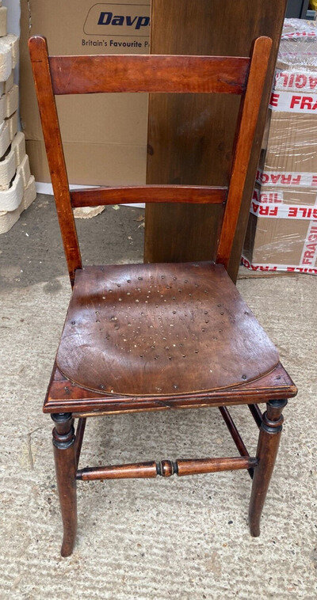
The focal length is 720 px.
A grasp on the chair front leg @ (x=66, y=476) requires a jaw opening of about 0.03 metres.
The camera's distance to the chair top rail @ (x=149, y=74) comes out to 1.25 metres.
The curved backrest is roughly 0.37 metres across.
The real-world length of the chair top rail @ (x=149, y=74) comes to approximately 0.34 metres.
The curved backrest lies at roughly 1.26 metres from the camera.
